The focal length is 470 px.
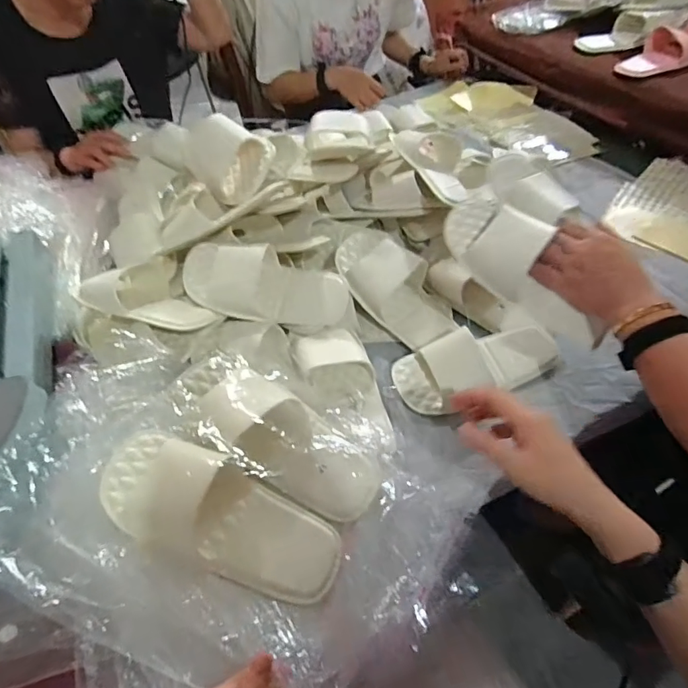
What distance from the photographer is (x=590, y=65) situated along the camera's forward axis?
93.0 cm

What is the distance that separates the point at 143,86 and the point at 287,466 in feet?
3.329

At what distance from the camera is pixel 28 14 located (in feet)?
3.146

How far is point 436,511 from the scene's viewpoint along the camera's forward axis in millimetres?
517

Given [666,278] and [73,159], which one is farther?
[73,159]

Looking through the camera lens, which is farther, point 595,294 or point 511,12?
point 511,12

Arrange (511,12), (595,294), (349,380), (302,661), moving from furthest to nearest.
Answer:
1. (511,12)
2. (349,380)
3. (595,294)
4. (302,661)

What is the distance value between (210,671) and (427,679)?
0.793 feet

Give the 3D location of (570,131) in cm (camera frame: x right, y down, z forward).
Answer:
(47.0, -43.6, 98.3)

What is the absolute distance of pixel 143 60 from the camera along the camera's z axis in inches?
43.03

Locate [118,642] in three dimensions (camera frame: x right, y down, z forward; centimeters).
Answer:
(-20.9, 27.8, 43.7)

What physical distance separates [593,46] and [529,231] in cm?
75.5

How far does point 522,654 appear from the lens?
90.4cm

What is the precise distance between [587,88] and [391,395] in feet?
2.555

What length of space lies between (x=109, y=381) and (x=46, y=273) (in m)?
0.316

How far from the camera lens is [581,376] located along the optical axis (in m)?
0.621

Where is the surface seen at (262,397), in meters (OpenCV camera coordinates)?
(-0.092, 0.062, 0.538)

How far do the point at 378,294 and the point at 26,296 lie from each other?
510mm

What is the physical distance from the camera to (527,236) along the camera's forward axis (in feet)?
1.685

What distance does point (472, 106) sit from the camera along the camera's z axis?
1.132 m

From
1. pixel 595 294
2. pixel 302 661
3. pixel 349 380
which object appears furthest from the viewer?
pixel 349 380

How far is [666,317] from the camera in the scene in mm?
464

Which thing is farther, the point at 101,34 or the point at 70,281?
the point at 101,34
